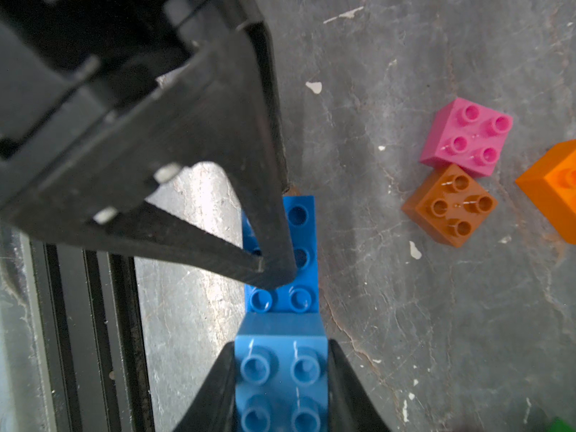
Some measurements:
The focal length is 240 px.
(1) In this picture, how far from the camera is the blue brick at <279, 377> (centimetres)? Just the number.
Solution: 7.9
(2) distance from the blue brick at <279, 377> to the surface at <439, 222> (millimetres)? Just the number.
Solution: 113
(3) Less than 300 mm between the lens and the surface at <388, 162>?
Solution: yes
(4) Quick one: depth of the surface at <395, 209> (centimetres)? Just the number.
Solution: 15.6
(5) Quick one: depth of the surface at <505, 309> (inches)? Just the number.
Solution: 6.1
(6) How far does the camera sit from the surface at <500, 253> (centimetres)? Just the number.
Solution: 15.5
